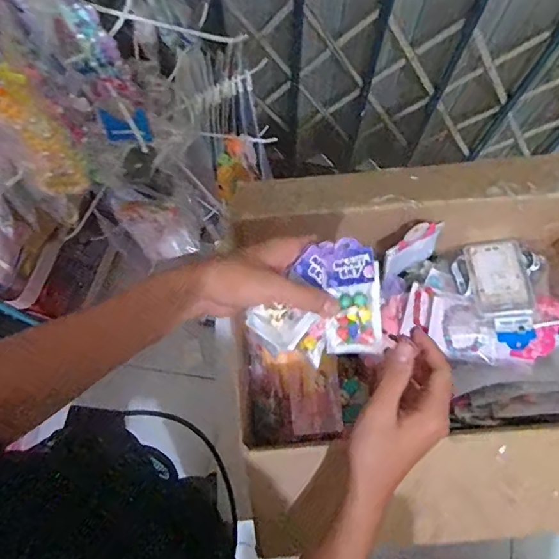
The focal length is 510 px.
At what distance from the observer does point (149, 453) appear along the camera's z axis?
56.2 centimetres

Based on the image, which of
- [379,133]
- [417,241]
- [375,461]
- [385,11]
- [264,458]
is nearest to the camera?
[375,461]

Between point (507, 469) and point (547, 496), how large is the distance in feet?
0.173

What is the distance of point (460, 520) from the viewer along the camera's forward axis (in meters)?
0.510

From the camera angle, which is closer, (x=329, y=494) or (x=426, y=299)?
(x=329, y=494)

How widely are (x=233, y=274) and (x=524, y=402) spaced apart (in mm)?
431

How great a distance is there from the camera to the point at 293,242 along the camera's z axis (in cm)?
45.8

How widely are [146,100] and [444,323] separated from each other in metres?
0.434

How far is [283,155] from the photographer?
1.394 metres

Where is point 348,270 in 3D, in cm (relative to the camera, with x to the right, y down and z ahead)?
(6.0, -0.8, 43.6)

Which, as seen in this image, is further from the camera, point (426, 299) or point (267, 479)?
point (426, 299)

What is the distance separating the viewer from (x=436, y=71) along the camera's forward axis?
3.452ft

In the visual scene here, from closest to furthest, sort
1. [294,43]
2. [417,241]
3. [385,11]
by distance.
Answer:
[417,241] → [385,11] → [294,43]

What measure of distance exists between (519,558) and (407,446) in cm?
114.9

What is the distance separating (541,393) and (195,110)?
23.09 inches

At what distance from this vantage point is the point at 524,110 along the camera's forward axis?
49.14 inches

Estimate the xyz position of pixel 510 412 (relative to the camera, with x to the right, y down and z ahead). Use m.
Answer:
(0.290, 0.167, 0.637)

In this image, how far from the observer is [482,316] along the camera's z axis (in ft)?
2.034

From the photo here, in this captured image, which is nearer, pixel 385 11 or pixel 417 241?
pixel 417 241

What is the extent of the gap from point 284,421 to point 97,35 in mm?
452

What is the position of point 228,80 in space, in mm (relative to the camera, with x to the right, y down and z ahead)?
(-72, -279, 712)

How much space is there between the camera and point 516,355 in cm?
61.3

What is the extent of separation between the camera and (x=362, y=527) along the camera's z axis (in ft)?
1.345
